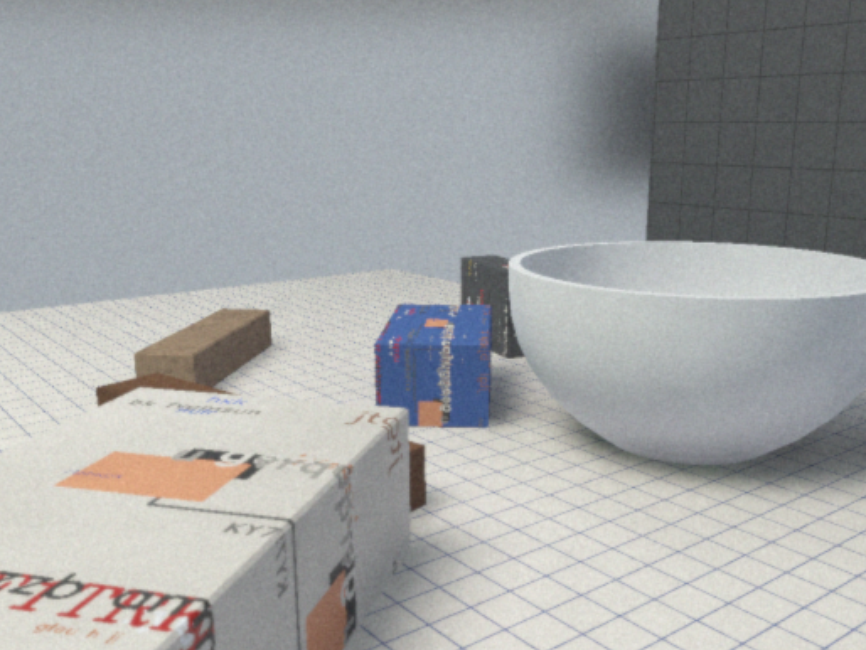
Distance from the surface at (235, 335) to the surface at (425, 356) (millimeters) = 122
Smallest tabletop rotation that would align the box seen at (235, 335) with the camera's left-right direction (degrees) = 81
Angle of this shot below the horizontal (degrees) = 12
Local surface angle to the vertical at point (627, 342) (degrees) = 6
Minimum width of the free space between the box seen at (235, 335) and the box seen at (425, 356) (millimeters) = 75
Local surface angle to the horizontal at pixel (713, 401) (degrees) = 65
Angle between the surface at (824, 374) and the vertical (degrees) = 15
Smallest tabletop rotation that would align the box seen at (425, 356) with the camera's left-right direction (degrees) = 86
